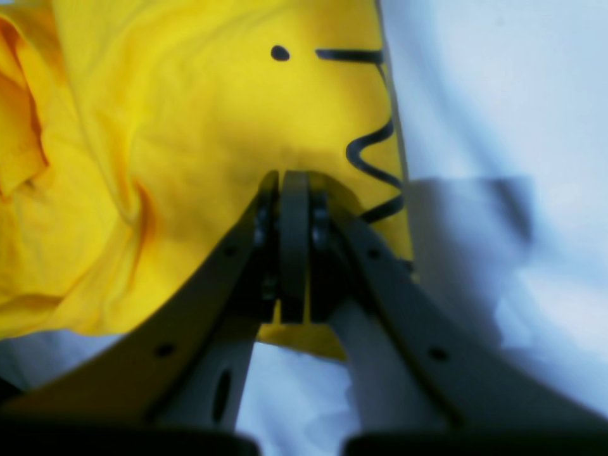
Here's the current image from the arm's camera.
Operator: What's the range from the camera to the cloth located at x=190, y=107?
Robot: 131mm.
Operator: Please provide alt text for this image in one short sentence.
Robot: A black gripper is positioned over a crumpled yellow cloth with dark markings on a pale surface.
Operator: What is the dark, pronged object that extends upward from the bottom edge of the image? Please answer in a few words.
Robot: A black robotic gripper
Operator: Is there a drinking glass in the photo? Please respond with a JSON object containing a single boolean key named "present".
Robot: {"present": false}
